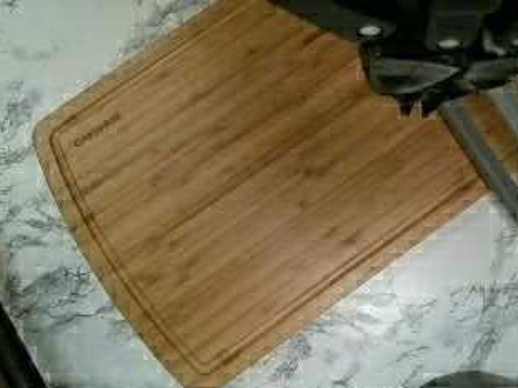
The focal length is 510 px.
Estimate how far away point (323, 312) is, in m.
0.451
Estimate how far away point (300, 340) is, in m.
0.463
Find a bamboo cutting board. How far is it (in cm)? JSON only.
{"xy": [245, 200], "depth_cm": 46.2}
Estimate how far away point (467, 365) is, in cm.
45.4
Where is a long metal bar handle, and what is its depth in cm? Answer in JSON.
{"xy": [498, 175], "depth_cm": 44.0}
